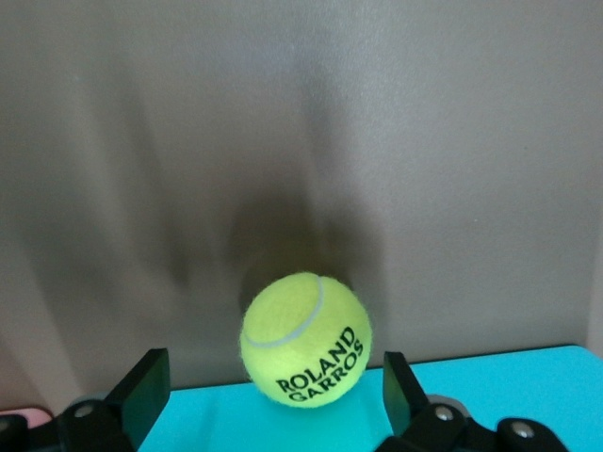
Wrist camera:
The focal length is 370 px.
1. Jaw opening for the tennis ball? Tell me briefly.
Close to 2.5 in.
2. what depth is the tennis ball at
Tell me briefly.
Estimated at 6.4 in.
